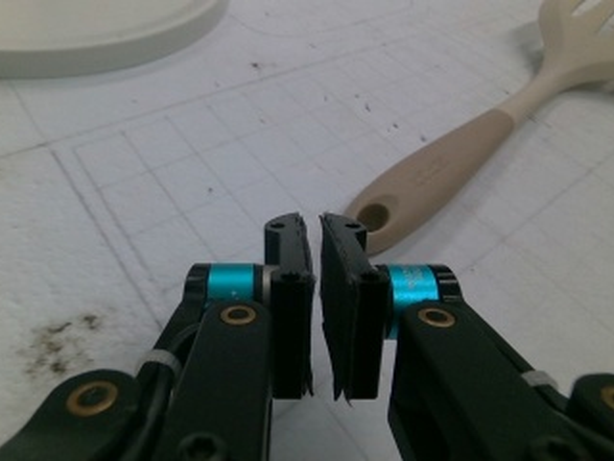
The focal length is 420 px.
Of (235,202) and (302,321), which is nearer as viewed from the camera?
(302,321)

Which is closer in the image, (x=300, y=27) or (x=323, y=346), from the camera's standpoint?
(x=323, y=346)

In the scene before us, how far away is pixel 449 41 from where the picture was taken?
0.271 m

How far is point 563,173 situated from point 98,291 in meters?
0.206

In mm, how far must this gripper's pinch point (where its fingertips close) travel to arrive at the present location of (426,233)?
67

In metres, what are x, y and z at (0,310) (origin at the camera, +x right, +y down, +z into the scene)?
(-0.086, 0.022, 0.109)

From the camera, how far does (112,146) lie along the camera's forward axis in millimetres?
155

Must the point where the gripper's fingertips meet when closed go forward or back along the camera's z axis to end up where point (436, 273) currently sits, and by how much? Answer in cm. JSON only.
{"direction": "back", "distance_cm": 3.0}

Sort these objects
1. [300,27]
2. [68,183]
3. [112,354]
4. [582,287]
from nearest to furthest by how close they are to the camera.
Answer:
[112,354] < [68,183] < [582,287] < [300,27]

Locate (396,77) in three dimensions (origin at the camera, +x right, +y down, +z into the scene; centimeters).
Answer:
(4.8, -8.2, 22.9)

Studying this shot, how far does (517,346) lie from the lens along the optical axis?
13.9cm

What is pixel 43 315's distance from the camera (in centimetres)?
11.1

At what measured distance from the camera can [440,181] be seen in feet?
0.542

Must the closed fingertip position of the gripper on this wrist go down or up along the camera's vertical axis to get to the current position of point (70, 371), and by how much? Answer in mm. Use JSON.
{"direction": "down", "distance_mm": 30}

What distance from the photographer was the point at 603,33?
0.263 meters

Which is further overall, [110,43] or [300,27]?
[300,27]

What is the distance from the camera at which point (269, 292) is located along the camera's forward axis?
0.078 meters

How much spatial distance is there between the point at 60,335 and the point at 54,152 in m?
0.074

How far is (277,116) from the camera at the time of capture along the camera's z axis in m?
0.188

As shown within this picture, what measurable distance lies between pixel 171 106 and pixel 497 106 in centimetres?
16.6

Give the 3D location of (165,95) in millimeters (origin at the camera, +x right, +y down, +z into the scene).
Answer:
(-63, -60, 181)

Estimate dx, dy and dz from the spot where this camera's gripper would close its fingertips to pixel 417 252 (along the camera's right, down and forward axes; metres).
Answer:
(0.039, 0.000, 0.038)

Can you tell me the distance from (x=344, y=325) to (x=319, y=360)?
29 millimetres

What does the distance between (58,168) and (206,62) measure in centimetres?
9.4

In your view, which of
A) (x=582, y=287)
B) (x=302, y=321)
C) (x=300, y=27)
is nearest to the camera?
(x=302, y=321)

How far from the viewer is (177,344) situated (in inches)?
2.73

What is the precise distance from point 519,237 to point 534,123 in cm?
8.9
